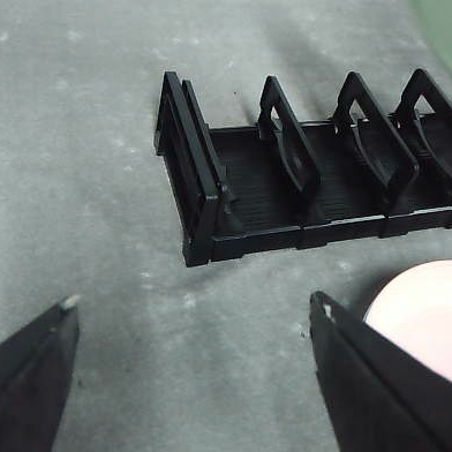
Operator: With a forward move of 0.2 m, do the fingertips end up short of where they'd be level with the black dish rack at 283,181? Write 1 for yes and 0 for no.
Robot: 1
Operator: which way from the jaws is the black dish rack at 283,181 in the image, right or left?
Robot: right
